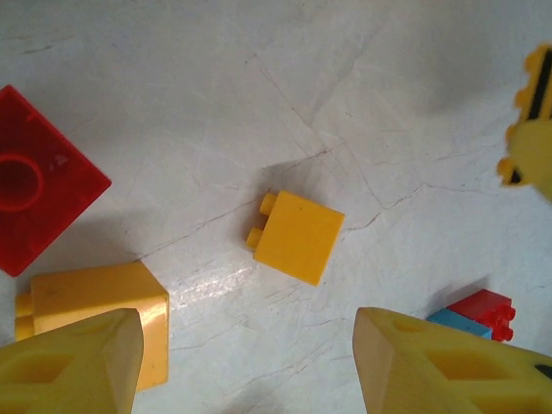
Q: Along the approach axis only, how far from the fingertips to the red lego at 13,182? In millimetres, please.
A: Approximately 12 millimetres
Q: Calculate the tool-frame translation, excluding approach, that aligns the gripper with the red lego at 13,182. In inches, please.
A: 2.1 inches left; 1.3 inches up
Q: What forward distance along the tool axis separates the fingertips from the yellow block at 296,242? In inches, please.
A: Approximately 2.5 inches
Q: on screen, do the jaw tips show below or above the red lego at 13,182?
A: Below
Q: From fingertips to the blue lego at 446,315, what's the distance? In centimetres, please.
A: Approximately 21.6 centimetres
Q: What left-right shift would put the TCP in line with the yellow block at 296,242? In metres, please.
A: 0.021 metres right
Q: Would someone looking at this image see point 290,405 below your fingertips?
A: Yes
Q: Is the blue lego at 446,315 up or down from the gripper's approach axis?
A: Down
